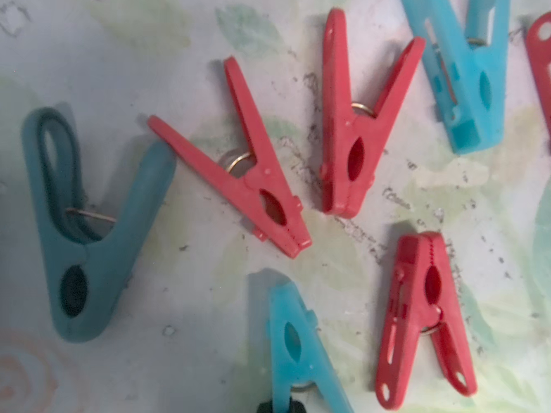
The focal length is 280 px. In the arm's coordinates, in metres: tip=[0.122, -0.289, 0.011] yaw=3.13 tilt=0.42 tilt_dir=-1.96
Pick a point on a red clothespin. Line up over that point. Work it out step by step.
Red clothespin: at (356, 135)
Going straight down, the gripper lands at: (280, 404)
Error right in the picture: about 0.020 m
Error up in the picture: about 0.082 m
Picture right, in the arm's axes = (cos(yaw), sin(yaw)) = (cos(3.13), sin(3.13)) = (-1.000, 0.012)
Picture up, in the arm's axes = (-sin(yaw), cos(yaw)) = (-0.012, -1.000)
Move = error right * picture right + error up * picture up = 0.020 * (-1.000, 0.012) + 0.082 * (-0.012, -1.000) = (-0.021, -0.082) m
Target = tip + move = (0.122, -0.289) + (-0.021, -0.082) = (0.101, -0.371) m
Distance to move = sqrt((-0.021)^2 + (-0.082)^2) = 0.085 m
Lined up to begin with (within 0.02 m)? 0.085 >= 0.02, so no
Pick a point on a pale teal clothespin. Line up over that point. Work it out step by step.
Pale teal clothespin: at (463, 59)
Going straight down, the gripper lands at: (280, 404)
Error right in the picture: about 0.055 m
Error up in the picture: about 0.105 m
Picture right, in the arm's axes = (cos(yaw), sin(yaw)) = (cos(3.13), sin(3.13)) = (-1.000, 0.012)
Picture up, in the arm's axes = (-sin(yaw), cos(yaw)) = (-0.012, -1.000)
Move = error right * picture right + error up * picture up = 0.055 * (-1.000, 0.012) + 0.105 * (-0.012, -1.000) = (-0.056, -0.104) m
Target = tip + move = (0.122, -0.289) + (-0.056, -0.104) = (0.066, -0.393) m
Distance to move = sqrt((-0.056)^2 + (-0.104)^2) = 0.118 m
Lined up to begin with (within 0.02 m)? 0.118 >= 0.02, so no
